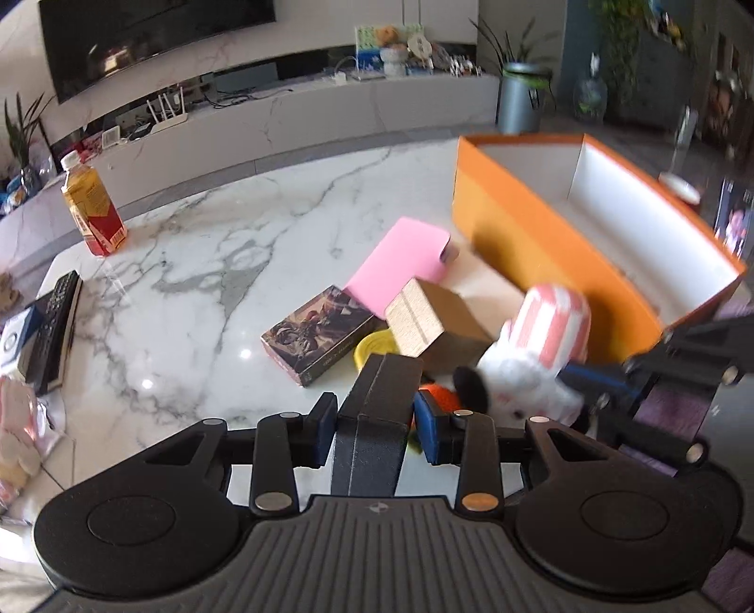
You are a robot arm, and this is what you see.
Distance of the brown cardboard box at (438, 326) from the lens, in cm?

24.4 centimeters.

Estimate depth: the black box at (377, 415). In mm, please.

127 millimeters.

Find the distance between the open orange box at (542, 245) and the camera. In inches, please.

10.9 inches.

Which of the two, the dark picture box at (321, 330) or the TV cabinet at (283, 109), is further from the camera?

The TV cabinet.

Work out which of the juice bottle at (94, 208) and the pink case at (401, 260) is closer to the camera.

The pink case.

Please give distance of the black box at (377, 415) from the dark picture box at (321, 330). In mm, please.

182 millimeters.

